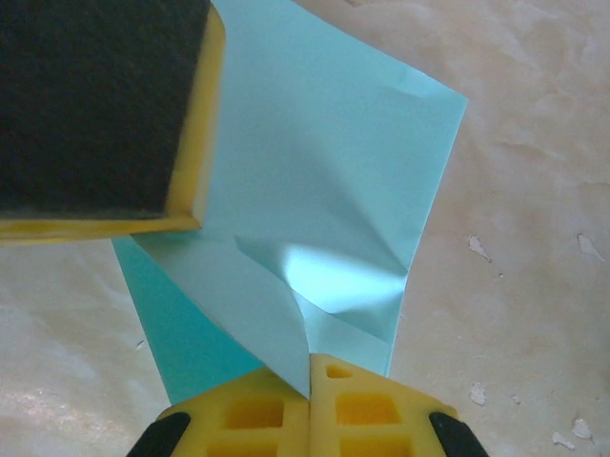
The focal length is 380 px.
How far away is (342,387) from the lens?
7.3 centimetres

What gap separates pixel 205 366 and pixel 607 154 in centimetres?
18.5

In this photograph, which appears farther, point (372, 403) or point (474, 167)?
point (474, 167)

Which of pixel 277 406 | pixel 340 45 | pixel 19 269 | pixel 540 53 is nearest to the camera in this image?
pixel 277 406

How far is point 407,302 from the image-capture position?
13.6 cm

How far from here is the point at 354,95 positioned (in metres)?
0.14

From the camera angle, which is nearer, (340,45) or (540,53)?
(340,45)

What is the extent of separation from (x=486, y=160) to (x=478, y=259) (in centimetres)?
4.0

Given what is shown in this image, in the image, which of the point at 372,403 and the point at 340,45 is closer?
the point at 372,403

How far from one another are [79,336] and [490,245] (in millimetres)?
147

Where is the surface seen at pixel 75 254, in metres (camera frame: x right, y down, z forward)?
(-0.071, 0.007, 0.115)

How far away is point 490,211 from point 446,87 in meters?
0.05

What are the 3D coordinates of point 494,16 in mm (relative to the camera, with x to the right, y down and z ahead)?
(80, -92, 158)

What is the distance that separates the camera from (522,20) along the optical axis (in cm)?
16.1

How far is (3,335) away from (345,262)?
0.349 feet

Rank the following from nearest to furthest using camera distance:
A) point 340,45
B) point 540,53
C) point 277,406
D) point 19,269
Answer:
1. point 277,406
2. point 19,269
3. point 340,45
4. point 540,53

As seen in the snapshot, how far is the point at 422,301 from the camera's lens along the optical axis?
0.14 meters

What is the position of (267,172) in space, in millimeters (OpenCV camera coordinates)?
(-13, -21, 130)

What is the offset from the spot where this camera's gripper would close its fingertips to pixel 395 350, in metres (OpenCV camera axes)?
(0.031, 0.007, 0.039)

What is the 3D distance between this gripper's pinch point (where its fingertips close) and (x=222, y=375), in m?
0.03

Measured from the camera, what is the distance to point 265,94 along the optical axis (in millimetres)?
132

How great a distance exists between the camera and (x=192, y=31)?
53mm

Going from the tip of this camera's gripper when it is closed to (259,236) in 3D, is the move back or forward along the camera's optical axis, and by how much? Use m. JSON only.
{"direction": "forward", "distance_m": 0.033}

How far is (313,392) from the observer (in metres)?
0.07

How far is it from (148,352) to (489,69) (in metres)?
0.17

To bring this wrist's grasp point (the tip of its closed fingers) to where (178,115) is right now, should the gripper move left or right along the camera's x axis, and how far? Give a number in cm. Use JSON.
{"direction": "left", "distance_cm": 1.8}

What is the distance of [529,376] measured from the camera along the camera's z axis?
0.14 metres
